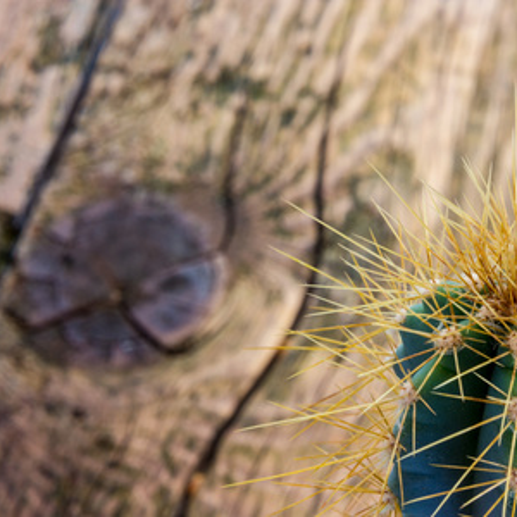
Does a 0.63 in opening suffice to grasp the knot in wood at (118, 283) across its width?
no
